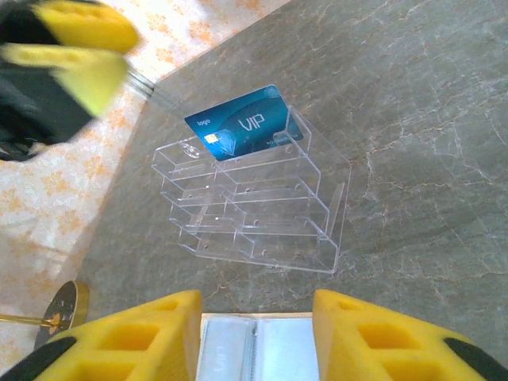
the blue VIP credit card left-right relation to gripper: Left.
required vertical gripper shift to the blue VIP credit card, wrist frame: 0.006 m up.
